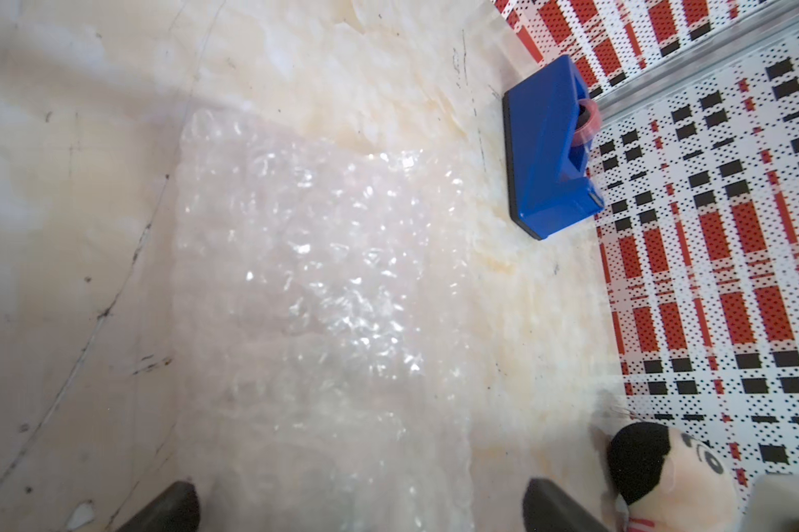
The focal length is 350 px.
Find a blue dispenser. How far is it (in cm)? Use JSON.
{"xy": [554, 197], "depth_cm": 31.2}
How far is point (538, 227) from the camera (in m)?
0.344
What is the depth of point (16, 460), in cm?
9.3
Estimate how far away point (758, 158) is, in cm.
48.5
